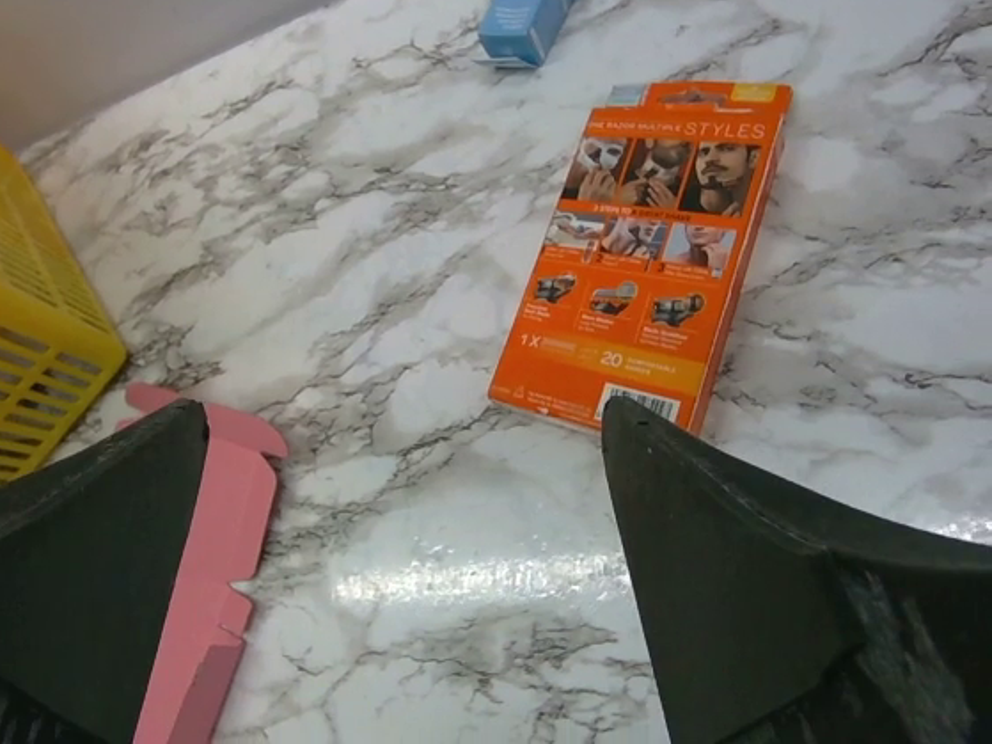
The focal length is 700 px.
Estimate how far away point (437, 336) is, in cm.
41.2
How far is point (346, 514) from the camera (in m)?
0.40
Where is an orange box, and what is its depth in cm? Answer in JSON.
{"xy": [630, 295], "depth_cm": 33.6}
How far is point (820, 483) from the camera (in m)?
0.29
